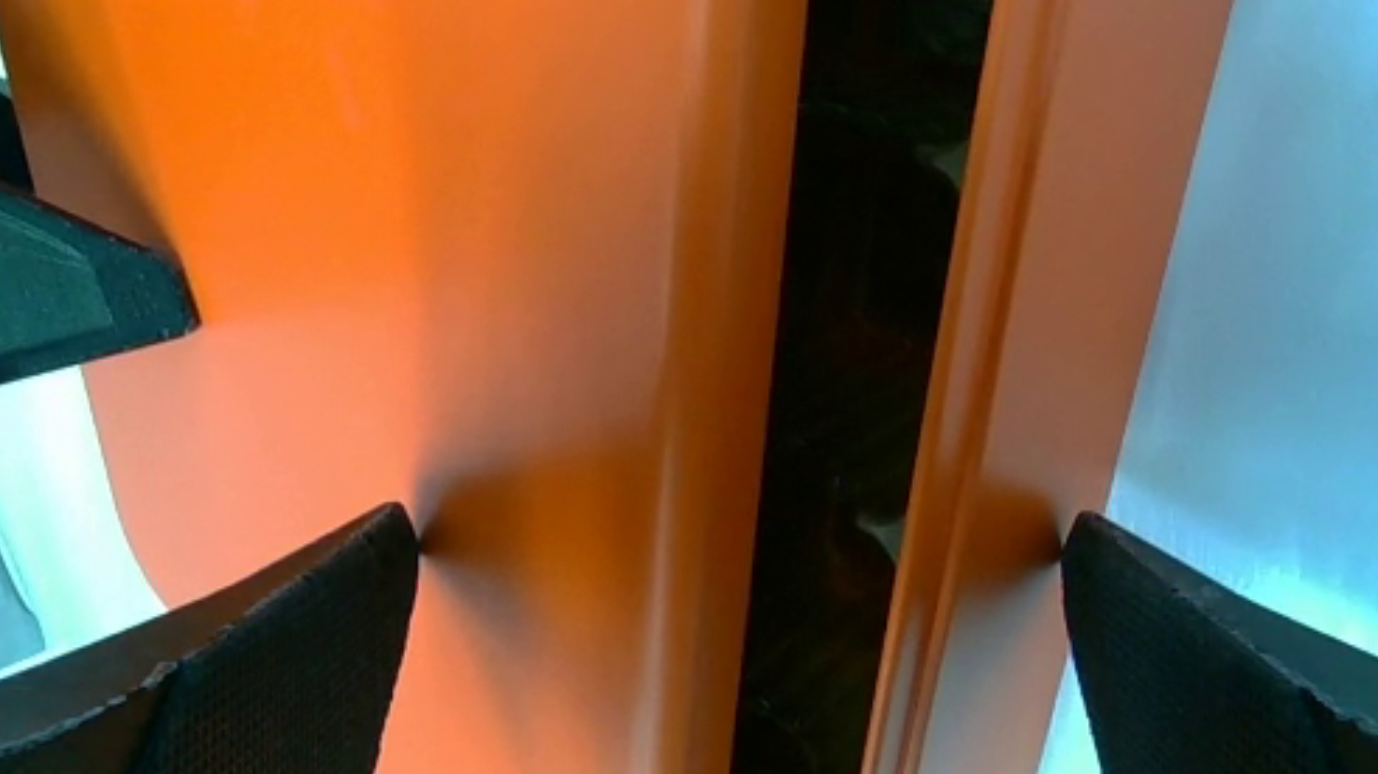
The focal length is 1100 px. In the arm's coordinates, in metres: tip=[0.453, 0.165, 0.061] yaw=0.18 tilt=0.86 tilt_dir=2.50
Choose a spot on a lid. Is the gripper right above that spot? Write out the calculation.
Lid: at (399, 29)
Spot straight below the gripper: (735, 540)
Offset right in the image ≈ -0.024 m
Offset up in the image ≈ 0.065 m
Image right, in the arm's axes = (cos(yaw), sin(yaw)) = (cos(0.18), sin(0.18)) = (0.984, 0.179)
Image up, in the arm's axes = (-sin(yaw), cos(yaw)) = (-0.179, 0.984)
Move = offset right × image right + offset up × image up = -0.024 × (0.984, 0.179) + 0.065 × (-0.179, 0.984) = (-0.035, 0.060) m
New position = tip + move = (0.453, 0.165) + (-0.035, 0.060) = (0.418, 0.225) m
Length of the move = √((-0.035)² + 0.060²) = 0.069 m
Lined up (within 0.02 m)? 0.069 ≥ 0.02, so no
